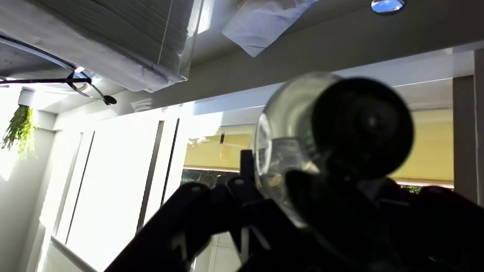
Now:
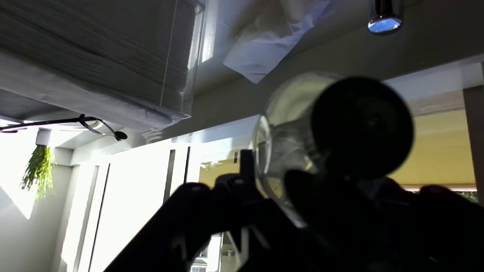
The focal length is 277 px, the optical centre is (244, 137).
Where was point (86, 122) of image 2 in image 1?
[74, 84]
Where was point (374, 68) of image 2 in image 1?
[371, 49]
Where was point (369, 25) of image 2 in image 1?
[373, 3]
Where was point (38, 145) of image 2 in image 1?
[21, 105]
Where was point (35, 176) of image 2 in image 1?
[16, 137]
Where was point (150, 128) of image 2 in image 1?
[144, 88]
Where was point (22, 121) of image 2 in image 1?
[4, 78]
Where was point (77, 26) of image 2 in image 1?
out of view
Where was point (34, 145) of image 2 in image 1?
[16, 105]
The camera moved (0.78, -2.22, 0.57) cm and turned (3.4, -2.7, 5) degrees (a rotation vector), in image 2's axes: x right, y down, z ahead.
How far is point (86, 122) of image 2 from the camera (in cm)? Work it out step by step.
In image 1: (74, 84)
Lens distortion: small
Corrected for the turn = (74, 84) rotated by (-3.4, 2.7, -5) degrees = (90, 116)
Shift in y = 116 - 122 = -6 px, too small to triangulate
Depth by eye ~ 91.5 cm
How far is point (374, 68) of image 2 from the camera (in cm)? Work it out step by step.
In image 1: (371, 49)
Lens distortion: small
Corrected for the turn = (371, 49) rotated by (-3.4, 2.7, -5) degrees = (377, 54)
Shift in y = 54 - 68 = -14 px
Pixels from centre = 54 - 137 = -83 px
Depth = (focal length * move down - pixels from centre * move ahead) / shift = (277 * (-2.22) - (-83) * 0.57) / (-14) = (-614.94 - (-47.31)) / (-14) = -567.63 / (-14) = 40.5 cm
